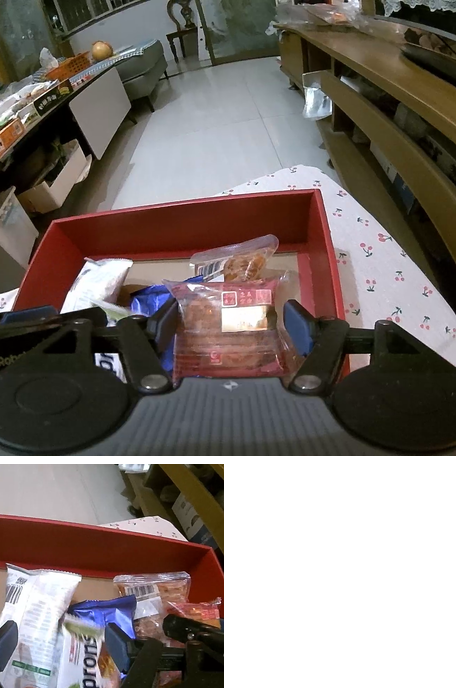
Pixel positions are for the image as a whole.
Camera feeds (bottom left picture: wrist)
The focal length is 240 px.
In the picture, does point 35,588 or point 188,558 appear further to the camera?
point 188,558

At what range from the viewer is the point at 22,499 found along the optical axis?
0.744m

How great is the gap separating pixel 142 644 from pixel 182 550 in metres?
0.187

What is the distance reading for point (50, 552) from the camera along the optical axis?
0.238 meters

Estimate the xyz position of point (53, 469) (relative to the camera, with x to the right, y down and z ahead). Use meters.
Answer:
(-0.238, -0.460, 0.916)

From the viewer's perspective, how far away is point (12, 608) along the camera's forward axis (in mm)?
173

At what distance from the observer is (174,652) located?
0.316ft

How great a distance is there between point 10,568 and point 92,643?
10.1 centimetres

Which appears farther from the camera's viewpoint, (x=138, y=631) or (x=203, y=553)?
(x=203, y=553)

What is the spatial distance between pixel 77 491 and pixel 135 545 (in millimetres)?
696

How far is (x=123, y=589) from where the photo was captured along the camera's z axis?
265 mm

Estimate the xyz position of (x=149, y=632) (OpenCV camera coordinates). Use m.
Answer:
(0.037, 0.054, 0.221)

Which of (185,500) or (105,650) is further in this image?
(185,500)

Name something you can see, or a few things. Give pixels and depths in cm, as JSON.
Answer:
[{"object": "red box", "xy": [88, 547], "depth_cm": 24.0}, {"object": "wafer pack", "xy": [82, 663], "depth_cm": 17.8}]

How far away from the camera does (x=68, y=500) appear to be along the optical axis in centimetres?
81.3

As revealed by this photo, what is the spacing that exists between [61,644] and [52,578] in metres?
0.057

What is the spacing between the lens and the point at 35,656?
0.165 metres

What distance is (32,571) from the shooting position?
0.201 metres
